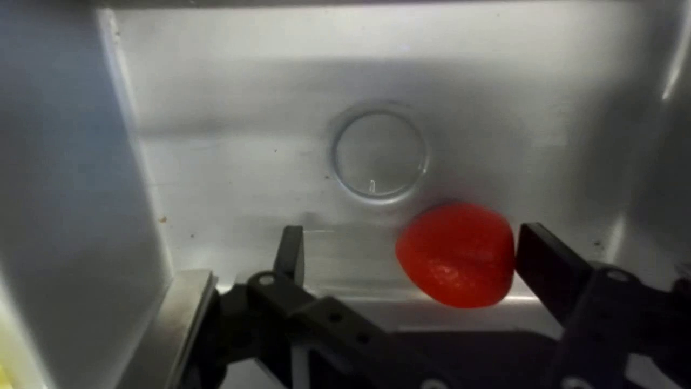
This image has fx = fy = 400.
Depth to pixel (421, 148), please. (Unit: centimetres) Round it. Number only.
17
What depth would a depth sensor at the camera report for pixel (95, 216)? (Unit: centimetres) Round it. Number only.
16
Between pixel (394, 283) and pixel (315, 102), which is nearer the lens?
pixel (315, 102)
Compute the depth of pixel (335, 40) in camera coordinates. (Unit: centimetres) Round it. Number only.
15
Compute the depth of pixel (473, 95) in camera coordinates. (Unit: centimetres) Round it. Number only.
15
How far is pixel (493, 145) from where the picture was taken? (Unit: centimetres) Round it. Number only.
16
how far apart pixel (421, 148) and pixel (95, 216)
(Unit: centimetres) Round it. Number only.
13
